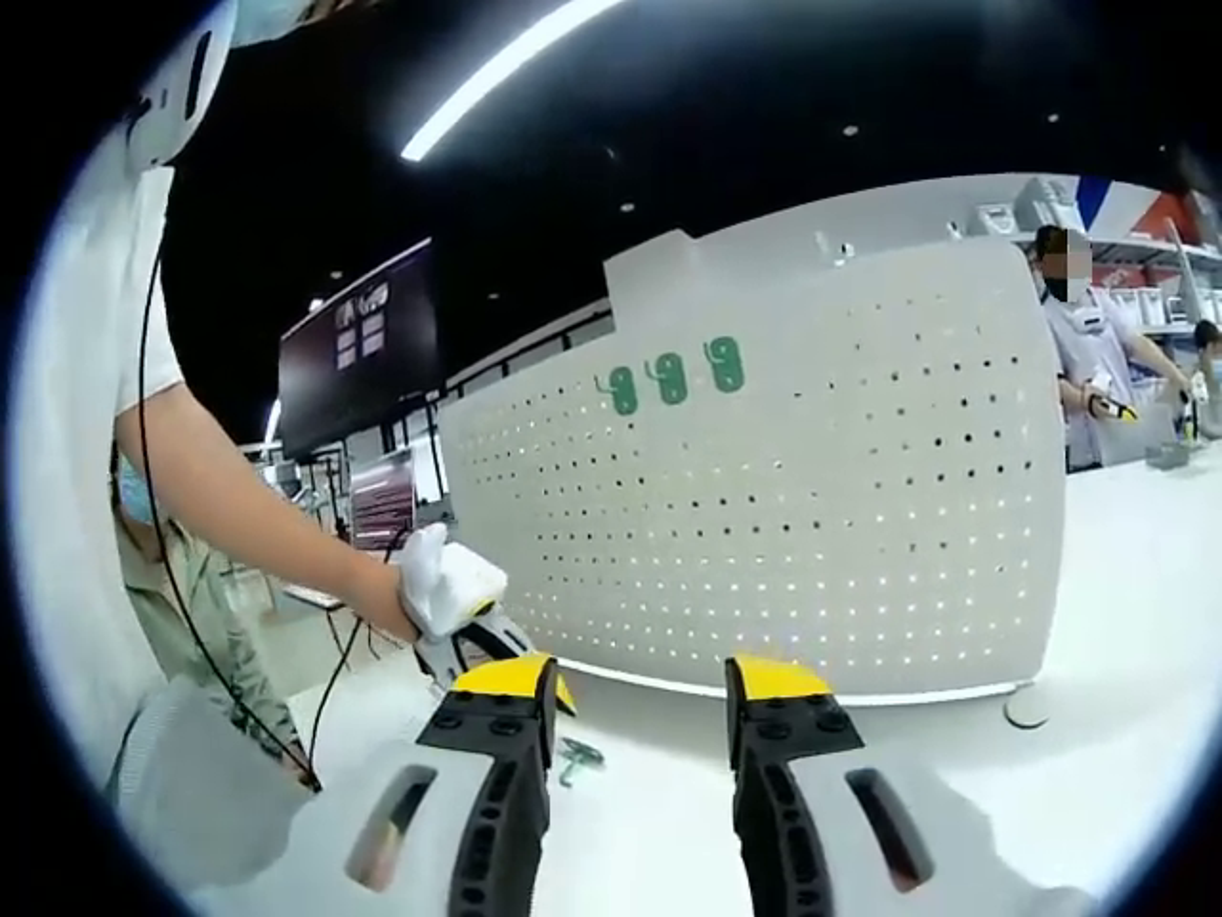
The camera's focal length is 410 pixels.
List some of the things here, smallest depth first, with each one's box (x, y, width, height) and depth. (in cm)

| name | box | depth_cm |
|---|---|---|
| white glove | [397, 523, 111, 119] | 25.9 |
| white pegboard | [439, 241, 625, 454] | 27.0 |
| green plastic hook | [559, 737, 46, 50] | 29.9 |
| green plastic hook | [705, 336, 40, 58] | 31.1 |
| green plastic hook | [645, 352, 42, 55] | 34.1 |
| green plastic hook | [596, 367, 44, 49] | 36.9 |
| black monitor | [279, 241, 164, 217] | 70.2 |

